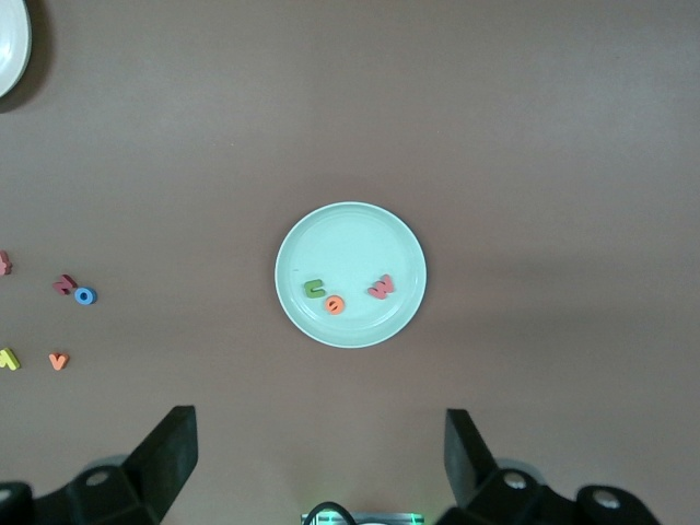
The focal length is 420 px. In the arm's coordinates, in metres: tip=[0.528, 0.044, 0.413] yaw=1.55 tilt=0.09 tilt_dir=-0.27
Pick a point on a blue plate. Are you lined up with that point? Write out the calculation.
Blue plate: pixel (346, 245)
Spot straight below the gripper: (348, 245)
Gap right in the picture ≈ -0.004 m
Gap up in the picture ≈ 0.000 m
Picture right, in the arm's axes = (cos(yaw), sin(yaw)) = (cos(1.55), sin(1.55)) = (0.021, 1.000)
Picture up, in the arm's axes = (-sin(yaw), cos(yaw)) = (-1.000, 0.021)
Move = gap right · picture right + gap up · picture up = -0.004 · (0.021, 1.000) + 0.000 · (-1.000, 0.021) = (0.000, -0.004) m
New position = tip + move = (0.528, 0.044) + (0.000, -0.004) = (0.528, 0.040) m
Distance to move = √(0.000² + (-0.004)²) = 0.004 m
Lined up (within 0.02 m)? 0.004 < 0.02, so yes
